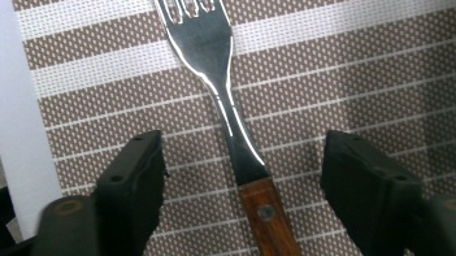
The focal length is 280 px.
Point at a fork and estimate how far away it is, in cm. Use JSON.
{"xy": [198, 30], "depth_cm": 10.6}
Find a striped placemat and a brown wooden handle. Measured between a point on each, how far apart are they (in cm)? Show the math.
Striped placemat: pixel (344, 64), depth ≈ 10.8 cm
Brown wooden handle: pixel (278, 246), depth ≈ 10.5 cm
Difference across the image ≈ 7.4 cm
Depth difference = 10.8 - 10.5 = 0.3 cm
Straight-line distance = √(difference across the image² + depth difference²) = √(7.4² + 0.3²) = 7.4 cm
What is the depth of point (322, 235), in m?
0.114
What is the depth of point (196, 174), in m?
0.113
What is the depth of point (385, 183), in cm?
6.1
